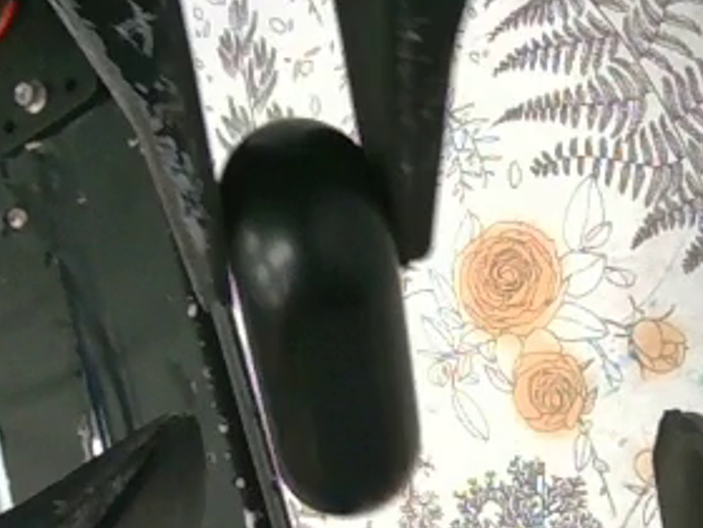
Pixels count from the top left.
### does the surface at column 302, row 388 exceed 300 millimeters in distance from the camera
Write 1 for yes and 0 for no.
0

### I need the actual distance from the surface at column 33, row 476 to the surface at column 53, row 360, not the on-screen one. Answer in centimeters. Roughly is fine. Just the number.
5

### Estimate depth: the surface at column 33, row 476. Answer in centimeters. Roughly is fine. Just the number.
48

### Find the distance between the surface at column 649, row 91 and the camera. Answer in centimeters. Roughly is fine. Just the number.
35

